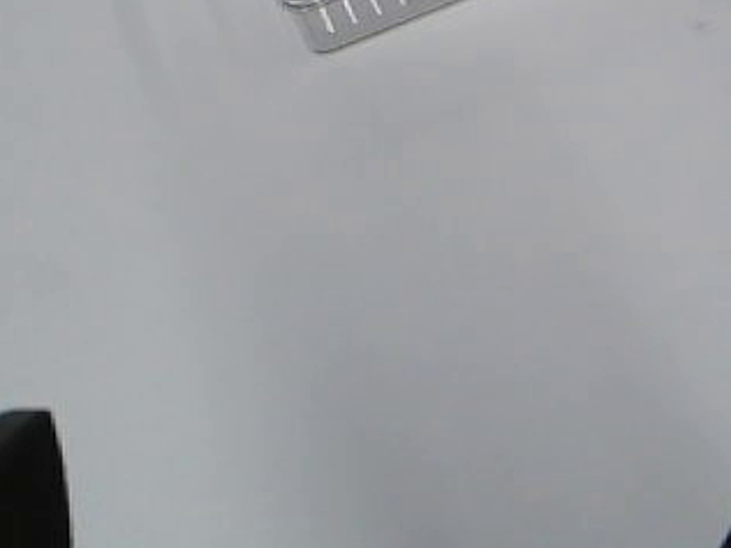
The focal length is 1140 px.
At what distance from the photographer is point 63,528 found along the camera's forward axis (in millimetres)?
123

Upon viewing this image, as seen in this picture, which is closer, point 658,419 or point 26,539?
point 26,539

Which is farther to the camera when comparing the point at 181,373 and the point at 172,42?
the point at 172,42

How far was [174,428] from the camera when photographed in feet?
1.404

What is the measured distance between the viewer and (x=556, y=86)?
0.458m

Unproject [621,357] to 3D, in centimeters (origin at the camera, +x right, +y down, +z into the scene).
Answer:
(9.4, 3.1, 41.8)

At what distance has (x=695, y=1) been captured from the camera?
1.524 ft

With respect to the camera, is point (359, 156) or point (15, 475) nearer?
point (15, 475)

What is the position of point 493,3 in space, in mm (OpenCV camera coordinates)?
(54, -115, 475)

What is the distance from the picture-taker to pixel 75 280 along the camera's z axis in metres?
0.453

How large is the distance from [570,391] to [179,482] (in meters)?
0.144

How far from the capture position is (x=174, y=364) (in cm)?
43.7

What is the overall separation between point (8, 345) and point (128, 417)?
0.057m

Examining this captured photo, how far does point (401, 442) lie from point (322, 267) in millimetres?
75

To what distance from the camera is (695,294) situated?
0.423 m

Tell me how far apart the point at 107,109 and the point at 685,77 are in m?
0.238

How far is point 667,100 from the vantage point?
0.451 metres

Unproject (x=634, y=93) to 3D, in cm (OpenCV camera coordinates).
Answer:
(10.9, -7.3, 45.4)

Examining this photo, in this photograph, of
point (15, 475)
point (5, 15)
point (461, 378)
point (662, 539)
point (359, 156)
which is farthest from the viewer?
point (5, 15)

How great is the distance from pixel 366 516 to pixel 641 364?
0.371 ft

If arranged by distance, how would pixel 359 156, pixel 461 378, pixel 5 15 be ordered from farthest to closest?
pixel 5 15 > pixel 359 156 > pixel 461 378

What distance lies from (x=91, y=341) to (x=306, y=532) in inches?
4.36

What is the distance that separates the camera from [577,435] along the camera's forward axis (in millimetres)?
410
